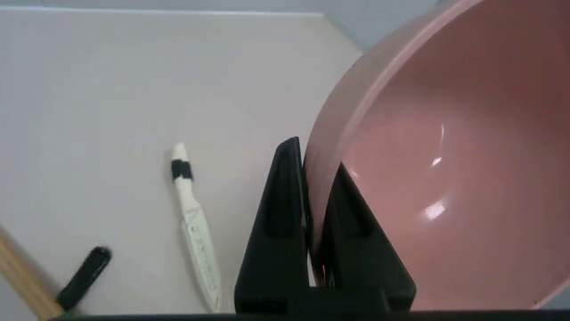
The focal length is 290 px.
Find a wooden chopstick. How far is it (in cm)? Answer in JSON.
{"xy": [22, 281], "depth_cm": 22.5}
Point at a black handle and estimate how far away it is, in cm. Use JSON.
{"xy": [85, 276], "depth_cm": 24.7}
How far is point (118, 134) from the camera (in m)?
0.353
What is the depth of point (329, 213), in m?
0.081
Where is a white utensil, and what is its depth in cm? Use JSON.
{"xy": [196, 227], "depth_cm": 30.9}
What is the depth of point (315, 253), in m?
0.082
